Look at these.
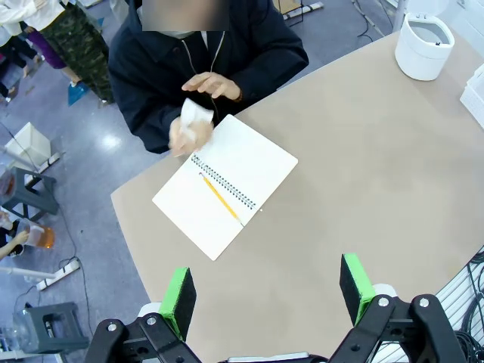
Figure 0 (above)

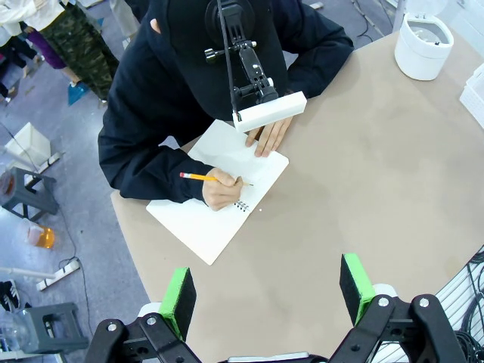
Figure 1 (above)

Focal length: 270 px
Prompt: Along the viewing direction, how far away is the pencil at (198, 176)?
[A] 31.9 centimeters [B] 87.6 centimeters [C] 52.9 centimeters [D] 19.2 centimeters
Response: C

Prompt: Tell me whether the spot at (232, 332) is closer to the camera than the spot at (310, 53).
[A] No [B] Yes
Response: B

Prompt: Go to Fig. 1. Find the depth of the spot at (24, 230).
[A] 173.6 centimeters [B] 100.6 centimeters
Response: A

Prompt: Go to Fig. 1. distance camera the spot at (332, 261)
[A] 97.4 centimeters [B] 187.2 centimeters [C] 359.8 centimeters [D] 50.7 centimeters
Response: D

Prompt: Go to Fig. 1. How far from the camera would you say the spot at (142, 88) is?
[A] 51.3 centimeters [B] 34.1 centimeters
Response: A

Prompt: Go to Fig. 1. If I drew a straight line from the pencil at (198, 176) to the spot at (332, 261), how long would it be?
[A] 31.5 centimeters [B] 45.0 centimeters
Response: A

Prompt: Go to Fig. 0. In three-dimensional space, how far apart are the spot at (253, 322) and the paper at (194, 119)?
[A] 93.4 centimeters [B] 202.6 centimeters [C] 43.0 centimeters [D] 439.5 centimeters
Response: C

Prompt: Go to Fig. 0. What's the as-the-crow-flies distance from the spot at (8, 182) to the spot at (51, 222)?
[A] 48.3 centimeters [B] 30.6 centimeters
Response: A

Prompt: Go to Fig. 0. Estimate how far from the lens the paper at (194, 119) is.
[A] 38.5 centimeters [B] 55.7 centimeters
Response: B

